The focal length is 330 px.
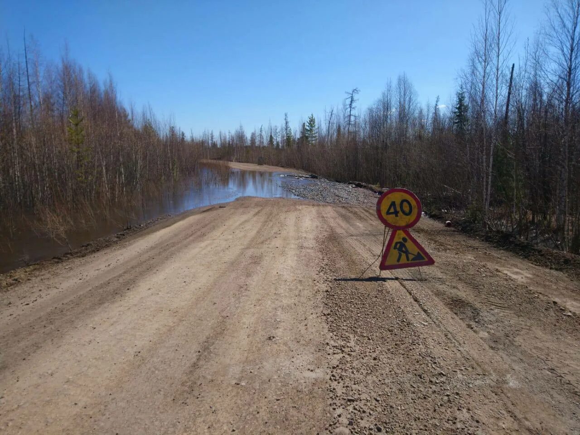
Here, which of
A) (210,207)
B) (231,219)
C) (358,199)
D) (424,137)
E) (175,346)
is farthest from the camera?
(424,137)

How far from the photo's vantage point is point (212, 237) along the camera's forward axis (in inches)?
353

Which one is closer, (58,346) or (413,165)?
(58,346)

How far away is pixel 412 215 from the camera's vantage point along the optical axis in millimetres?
5305

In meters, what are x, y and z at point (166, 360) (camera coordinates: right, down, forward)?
(-1.30, 1.49, 3.47)

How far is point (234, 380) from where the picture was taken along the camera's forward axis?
3131 mm

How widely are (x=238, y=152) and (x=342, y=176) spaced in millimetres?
43542

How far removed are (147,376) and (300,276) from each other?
311cm

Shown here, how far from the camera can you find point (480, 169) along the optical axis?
1142cm

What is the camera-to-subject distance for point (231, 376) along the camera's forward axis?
3.19 m

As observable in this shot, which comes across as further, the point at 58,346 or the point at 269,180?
the point at 269,180

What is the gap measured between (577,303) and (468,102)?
35.2 feet

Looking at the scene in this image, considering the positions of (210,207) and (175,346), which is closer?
(175,346)

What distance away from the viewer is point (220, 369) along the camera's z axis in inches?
130

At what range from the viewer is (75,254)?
8789 mm

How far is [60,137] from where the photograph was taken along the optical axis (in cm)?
1636

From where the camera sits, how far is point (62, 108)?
93.5 feet

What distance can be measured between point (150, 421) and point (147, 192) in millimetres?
21469

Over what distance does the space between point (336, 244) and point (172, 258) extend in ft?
12.5

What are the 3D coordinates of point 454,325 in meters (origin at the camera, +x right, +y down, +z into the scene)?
(2.03, 1.33, 4.09)

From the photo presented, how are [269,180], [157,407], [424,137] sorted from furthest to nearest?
[269,180] > [424,137] > [157,407]

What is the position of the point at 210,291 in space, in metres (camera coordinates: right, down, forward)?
(-1.25, 1.17, 5.25)

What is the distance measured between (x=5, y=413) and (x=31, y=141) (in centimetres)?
1588
